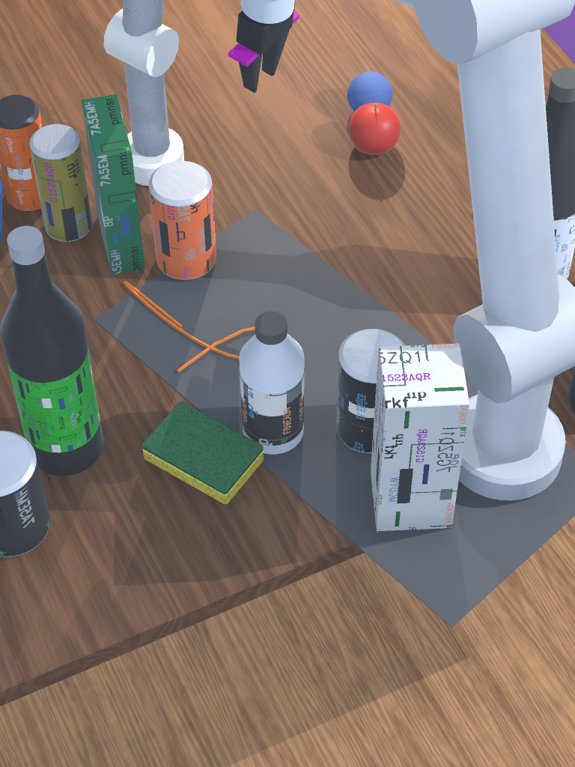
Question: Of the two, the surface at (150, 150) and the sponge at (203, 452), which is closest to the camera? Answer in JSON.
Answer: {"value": "sponge at (203, 452)"}

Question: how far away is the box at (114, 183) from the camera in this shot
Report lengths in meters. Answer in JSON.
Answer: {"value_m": 1.61}

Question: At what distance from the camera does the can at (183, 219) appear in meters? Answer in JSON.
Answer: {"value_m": 1.63}

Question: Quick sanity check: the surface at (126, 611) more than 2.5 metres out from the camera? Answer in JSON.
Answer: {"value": false}

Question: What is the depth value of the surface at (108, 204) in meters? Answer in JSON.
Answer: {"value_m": 1.63}

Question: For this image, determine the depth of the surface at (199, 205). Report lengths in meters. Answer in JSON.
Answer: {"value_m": 1.63}

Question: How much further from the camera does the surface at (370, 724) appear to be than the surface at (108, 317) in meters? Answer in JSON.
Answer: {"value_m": 0.48}

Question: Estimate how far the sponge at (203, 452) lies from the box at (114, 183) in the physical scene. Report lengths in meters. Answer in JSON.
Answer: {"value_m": 0.30}

